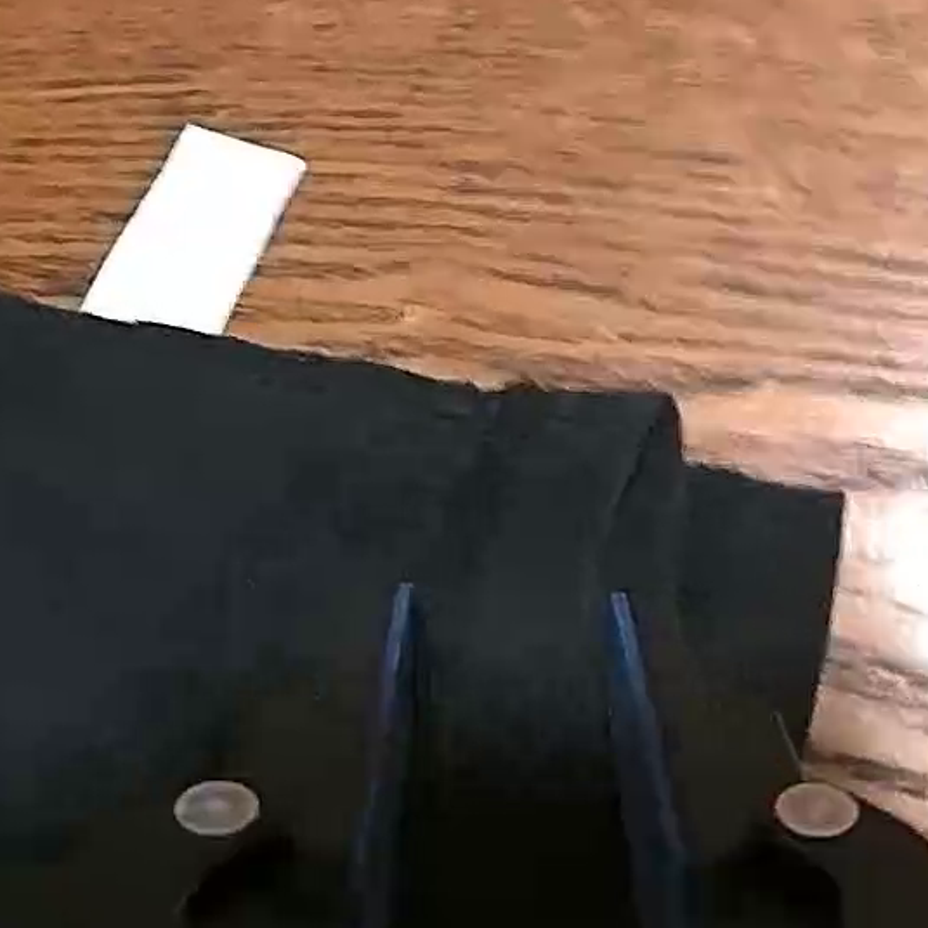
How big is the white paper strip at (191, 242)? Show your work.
Physical size ≈ 3.8 cm
Edge pixels: (148, 324), (246, 140)
Size in the image = √((246 - 148)² + (324 - 140)²) = 208 px
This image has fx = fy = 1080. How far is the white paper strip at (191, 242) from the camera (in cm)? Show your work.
Depth = focal length · physical size / size in the image = 1080 · 3.8 / 208 = 19.7 cm
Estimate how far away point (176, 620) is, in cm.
14.6
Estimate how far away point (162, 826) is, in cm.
7.3
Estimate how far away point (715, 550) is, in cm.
13.7
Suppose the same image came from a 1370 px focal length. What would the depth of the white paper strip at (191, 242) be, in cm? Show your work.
Depth = focal length · physical size / size in the image = 1370 · 3.8 / 208 = 25.0 cm
